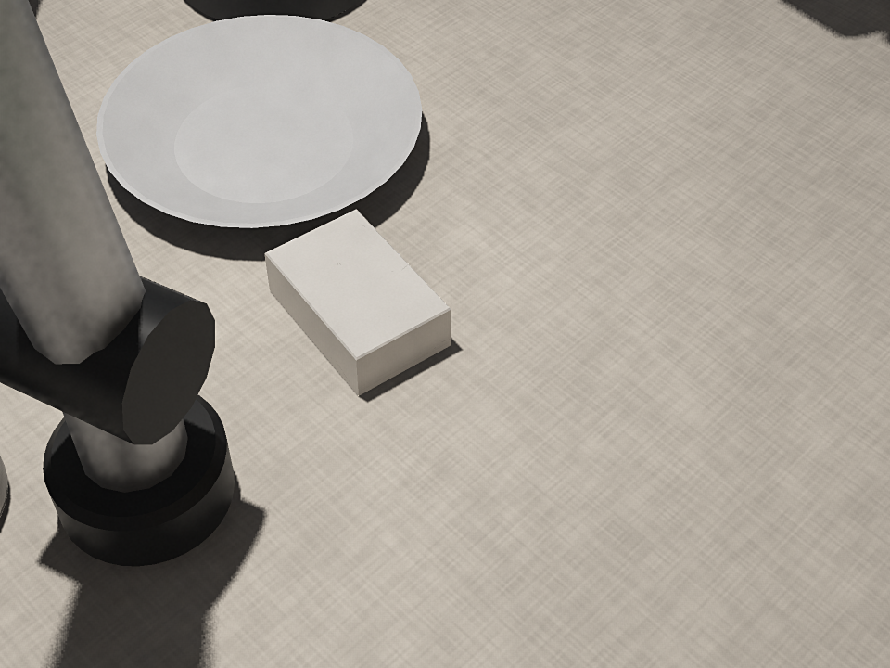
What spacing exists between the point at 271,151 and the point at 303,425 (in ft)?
0.580

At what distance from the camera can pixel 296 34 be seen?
709 mm

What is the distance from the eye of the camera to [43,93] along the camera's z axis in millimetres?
345

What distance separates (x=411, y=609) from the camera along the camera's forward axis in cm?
50.4

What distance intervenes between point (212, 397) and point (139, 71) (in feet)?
0.699

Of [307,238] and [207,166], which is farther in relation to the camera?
[207,166]

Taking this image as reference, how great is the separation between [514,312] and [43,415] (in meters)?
0.220

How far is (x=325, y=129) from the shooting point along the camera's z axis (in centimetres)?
68.1

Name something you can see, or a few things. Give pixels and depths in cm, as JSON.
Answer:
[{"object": "box", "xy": [359, 301], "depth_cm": 57.1}]

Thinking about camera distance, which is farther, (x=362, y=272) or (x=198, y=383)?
(x=362, y=272)

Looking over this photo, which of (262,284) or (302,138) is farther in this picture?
(302,138)

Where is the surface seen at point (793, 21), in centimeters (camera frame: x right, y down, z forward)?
(20.7, -18.5, 75.3)

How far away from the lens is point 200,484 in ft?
1.639

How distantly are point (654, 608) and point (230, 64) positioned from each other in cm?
38.5

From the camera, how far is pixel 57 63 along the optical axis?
2.362ft

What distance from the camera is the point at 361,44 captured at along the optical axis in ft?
2.296

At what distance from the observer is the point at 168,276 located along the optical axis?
61.6 cm

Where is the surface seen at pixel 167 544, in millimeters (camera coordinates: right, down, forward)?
(-110, 83, 503)
